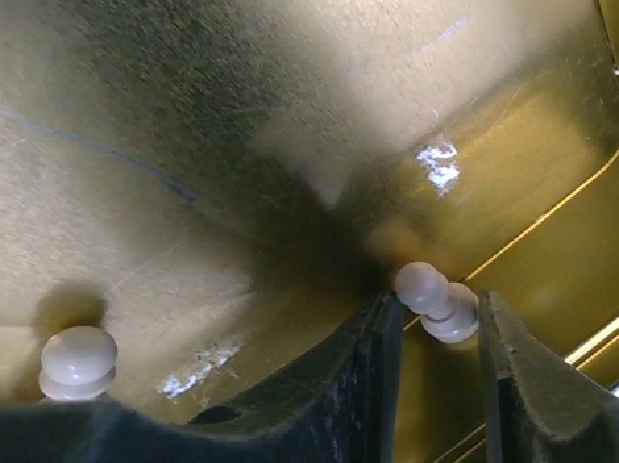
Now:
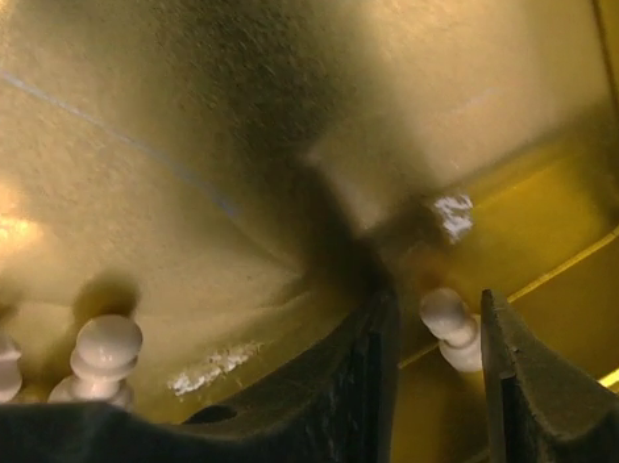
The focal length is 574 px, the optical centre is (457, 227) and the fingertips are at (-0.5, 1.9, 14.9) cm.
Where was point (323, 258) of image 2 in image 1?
[300, 233]
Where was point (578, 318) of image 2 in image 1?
[581, 256]
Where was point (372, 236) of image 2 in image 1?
[349, 202]
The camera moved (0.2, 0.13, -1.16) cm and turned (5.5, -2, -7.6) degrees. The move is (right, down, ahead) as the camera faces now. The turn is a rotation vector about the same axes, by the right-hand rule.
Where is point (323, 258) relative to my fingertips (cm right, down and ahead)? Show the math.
Match in image 1: (300, 233)
Lens distortion: small, but the point shifts too little to triangulate reliably
Estimated depth ≈ 13.4 cm
Right of the camera = (x - centre x) · depth / focal length = (323 - 457) · 13.4 / 574 = -3.1 cm
Down from the camera = (y - centre y) · depth / focal length = (258 - 227) · 13.4 / 574 = 0.7 cm
From the fingertips = (right, down, depth) - fingertips = (-3.1, 0.7, 13.4) - (-0.5, 1.9, 14.9) = (-2.6, -1.2, -1.5) cm
Would closing now pinch that exact spot? no
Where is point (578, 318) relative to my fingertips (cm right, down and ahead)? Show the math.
Match in image 1: (581, 256)
Lens distortion: small
Corrected for the turn = (581, 256) rotated by (-5.5, 2, 7.6) degrees = (595, 330)
Parallax in x = 595 - 578 = 17 px
Pixels from centre = 595 - 457 = 138 px
Depth = (focal length · move right - pixels from centre · move ahead) / parallax = (574 · 0.2 - 138 · (-1.16)) / 17 = (114.8 - (-160.08)) / 17 = 274.88 / 17 = 16.2 cm
Right of the camera = (x - centre x) · depth / focal length = (578 - 457) · 16.2 / 574 = 3.4 cm
Down from the camera = (y - centre y) · depth / focal length = (318 - 227) · 16.2 / 574 = 2.6 cm
From the fingertips = (right, down, depth) - fingertips = (3.4, 2.6, 16.2) - (-0.5, 1.9, 14.9) = (3.9, 0.7, 1.3) cm
Would closing now pinch that exact spot? maybe
